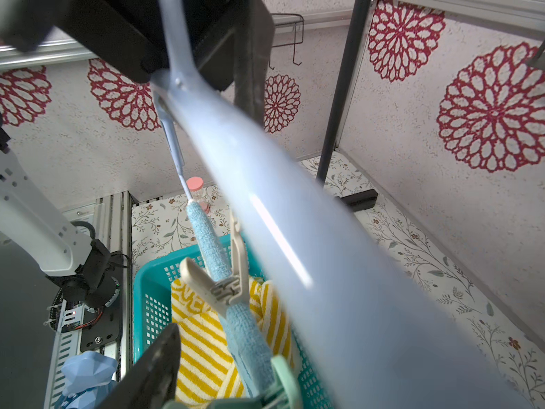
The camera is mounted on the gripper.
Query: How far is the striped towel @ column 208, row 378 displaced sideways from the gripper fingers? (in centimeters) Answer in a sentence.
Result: I need to move sideways to line up with the striped towel @ column 208, row 378, and the move is 7.0 cm left.
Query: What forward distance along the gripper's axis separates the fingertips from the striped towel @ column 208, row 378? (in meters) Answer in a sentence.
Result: The forward offset of the striped towel @ column 208, row 378 from the gripper's fingertips along the tool axis is 0.145 m.
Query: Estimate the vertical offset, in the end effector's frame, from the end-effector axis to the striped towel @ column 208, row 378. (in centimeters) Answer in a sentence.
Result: For the arm to point straight at the striped towel @ column 208, row 378, its up/down shift in the end effector's frame is 29.1 cm down.
